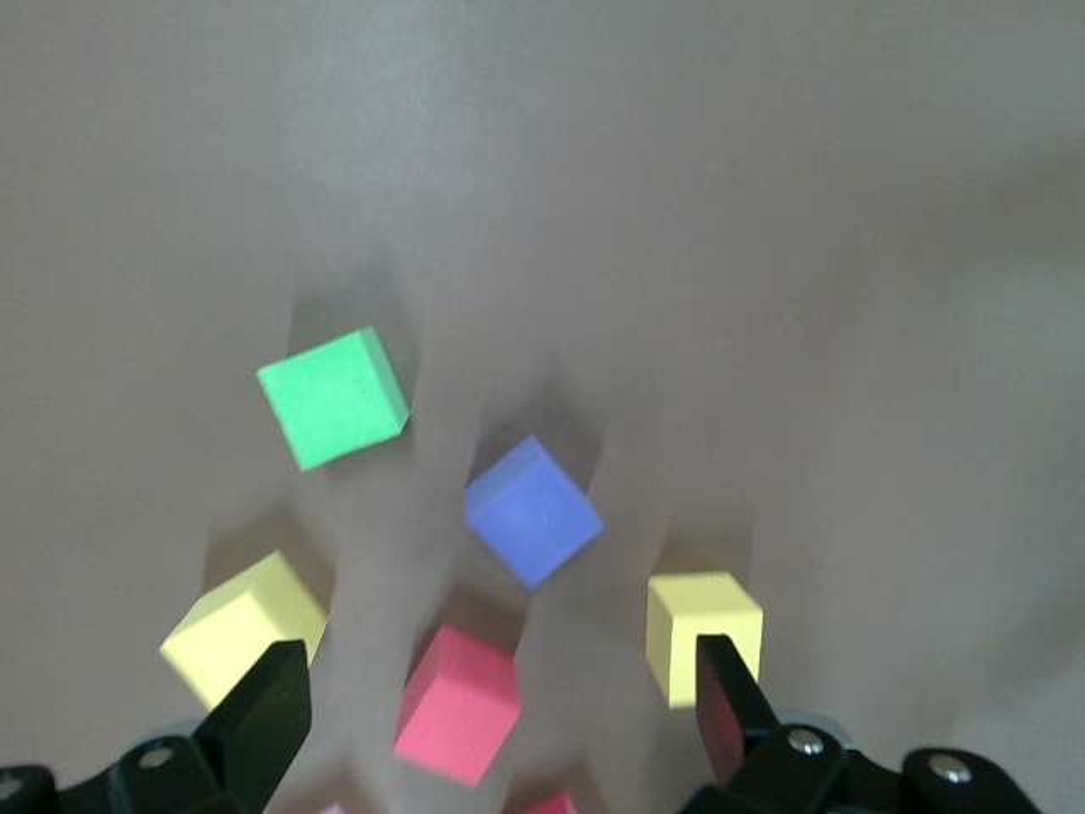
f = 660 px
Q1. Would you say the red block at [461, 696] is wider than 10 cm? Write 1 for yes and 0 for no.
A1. 0

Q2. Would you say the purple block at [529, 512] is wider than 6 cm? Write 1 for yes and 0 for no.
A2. 1

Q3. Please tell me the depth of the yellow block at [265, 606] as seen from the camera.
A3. 38.6 cm or so.

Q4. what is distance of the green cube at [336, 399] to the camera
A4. Close to 36.5 cm.

